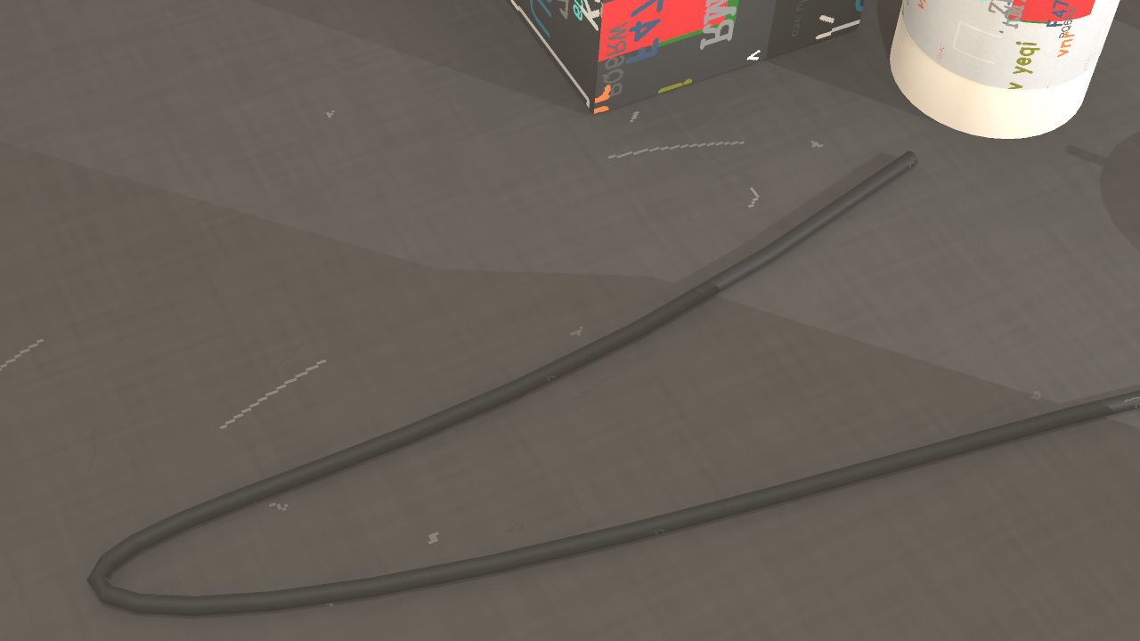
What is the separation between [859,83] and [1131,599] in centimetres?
14.1

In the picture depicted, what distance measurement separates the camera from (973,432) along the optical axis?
35.1cm

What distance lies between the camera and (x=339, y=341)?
14.20 inches

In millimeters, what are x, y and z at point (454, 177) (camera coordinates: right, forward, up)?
(-25, 391, 31)

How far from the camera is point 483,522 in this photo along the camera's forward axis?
33.5cm

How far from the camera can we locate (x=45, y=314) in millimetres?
361

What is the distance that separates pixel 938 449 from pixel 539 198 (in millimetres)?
101

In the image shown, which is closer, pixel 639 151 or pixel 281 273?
pixel 281 273

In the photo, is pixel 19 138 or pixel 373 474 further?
pixel 19 138

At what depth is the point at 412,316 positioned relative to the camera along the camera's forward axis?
1.200 ft

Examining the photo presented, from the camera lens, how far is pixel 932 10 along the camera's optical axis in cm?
39.4

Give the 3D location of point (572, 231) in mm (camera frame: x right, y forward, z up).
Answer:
(0, 383, 19)

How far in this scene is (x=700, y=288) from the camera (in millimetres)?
370

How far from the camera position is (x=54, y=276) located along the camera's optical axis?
0.368 m

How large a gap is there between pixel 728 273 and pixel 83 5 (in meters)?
0.166

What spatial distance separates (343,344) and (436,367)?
0.76 inches

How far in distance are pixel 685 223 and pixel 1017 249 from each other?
71 millimetres

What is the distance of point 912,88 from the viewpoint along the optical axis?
1.351 ft

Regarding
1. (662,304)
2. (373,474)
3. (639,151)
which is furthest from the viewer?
(639,151)

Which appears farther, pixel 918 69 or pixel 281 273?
pixel 918 69

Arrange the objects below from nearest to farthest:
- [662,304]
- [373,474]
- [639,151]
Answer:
[373,474] < [662,304] < [639,151]

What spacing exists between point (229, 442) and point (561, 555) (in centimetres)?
6.7

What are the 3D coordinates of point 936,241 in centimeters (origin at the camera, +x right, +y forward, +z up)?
(7.8, 38.6, 1.7)
